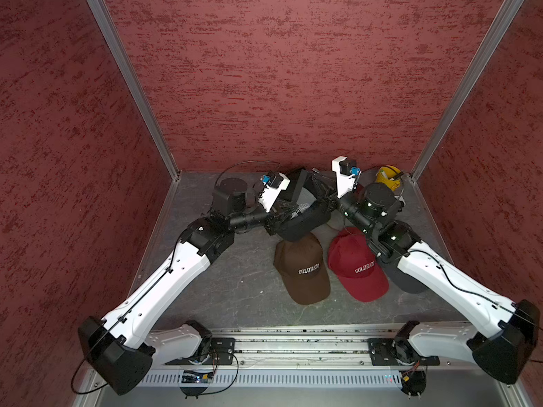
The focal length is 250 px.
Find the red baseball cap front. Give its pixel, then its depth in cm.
(354, 263), 85.6 cm
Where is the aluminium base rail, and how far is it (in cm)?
(293, 347), 77.0 cm
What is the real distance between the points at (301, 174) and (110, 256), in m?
0.68
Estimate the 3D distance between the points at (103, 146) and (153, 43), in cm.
37.2
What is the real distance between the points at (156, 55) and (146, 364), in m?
0.90
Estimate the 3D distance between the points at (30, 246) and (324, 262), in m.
0.82
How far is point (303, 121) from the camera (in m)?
1.04
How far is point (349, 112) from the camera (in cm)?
100.3
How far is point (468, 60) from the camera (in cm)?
86.4
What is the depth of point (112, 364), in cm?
36.4
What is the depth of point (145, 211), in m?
1.02
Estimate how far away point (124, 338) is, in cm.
38.4
